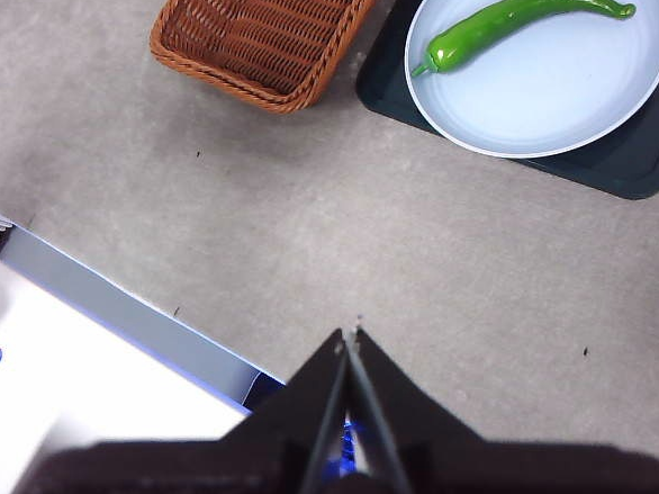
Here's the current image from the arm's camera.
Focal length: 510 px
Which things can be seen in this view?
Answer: A woven basket, a green pepper, a pale round dish, a dark tray, a white object with a grey edge, and dark gripper fingers are in view.
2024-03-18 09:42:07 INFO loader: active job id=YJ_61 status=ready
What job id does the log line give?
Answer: YJ_61
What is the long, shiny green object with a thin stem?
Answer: A green pepper
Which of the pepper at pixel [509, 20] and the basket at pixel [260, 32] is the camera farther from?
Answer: The basket
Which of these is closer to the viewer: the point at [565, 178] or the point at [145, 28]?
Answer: The point at [565, 178]
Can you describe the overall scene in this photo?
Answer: A camera looks down on a mottled grey-beige surface, with a brown woven basket and a pale round dish holding a green pepper on a dark tray near the top. A white, brightly lit object with a grey edge fills the lower left. Dark, blurry gripper fingers reach in from the bottom.
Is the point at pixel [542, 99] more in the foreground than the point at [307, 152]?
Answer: Yes
